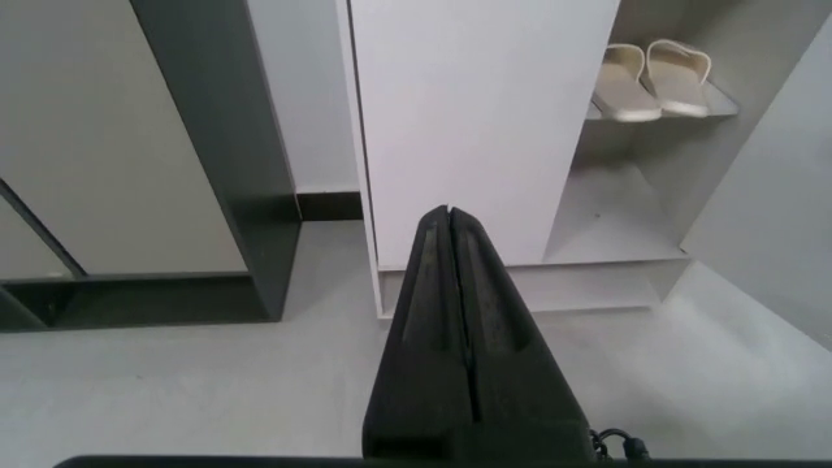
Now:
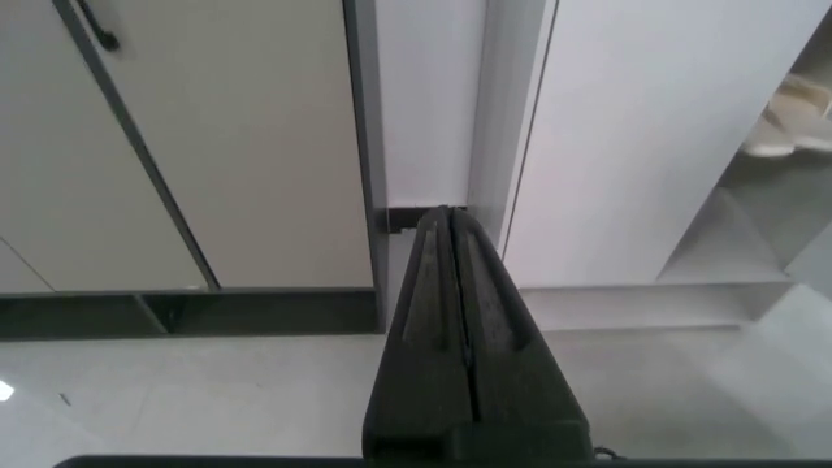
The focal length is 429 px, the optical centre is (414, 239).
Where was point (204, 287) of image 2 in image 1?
[68, 275]
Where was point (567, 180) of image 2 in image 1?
[416, 149]
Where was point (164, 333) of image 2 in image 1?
[42, 326]
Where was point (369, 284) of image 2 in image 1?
[243, 268]
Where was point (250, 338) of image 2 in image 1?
[137, 330]
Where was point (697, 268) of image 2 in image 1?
[593, 246]
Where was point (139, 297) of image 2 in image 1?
[3, 288]
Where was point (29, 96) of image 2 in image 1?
out of view
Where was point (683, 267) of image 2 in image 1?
[579, 245]
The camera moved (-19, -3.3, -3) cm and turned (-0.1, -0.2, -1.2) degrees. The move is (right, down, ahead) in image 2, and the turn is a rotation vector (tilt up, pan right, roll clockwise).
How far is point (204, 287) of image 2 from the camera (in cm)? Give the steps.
In image 1: (68, 275)
Lens distortion: small
With the camera's turn undone = (68, 275) rotated by (0.1, 0.2, 1.2) degrees = (70, 267)
Disparity in x = 70 - 204 = -134 px
Pixels from centre = 70 - 414 = -344 px
Depth = (focal length × move right - pixels from centre × move ahead) / disparity = (429 × (-19) - (-344) × (-3)) / (-134) = (-8151 - 1032) / (-134) = -9183 / (-134) = 68.5 cm
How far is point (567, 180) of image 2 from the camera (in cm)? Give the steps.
In image 1: (416, 149)
Lens distortion: small
With the camera's turn undone = (416, 149) rotated by (0.1, 0.2, 1.2) degrees = (419, 148)
Disparity in x = 419 - 567 = -148 px
Pixels from centre = 419 - 414 = 5 px
Depth = (focal length × move right - pixels from centre × move ahead) / disparity = (429 × (-19) - 5 × (-3)) / (-148) = (-8151 - (-15)) / (-148) = -8136 / (-148) = 55.0 cm
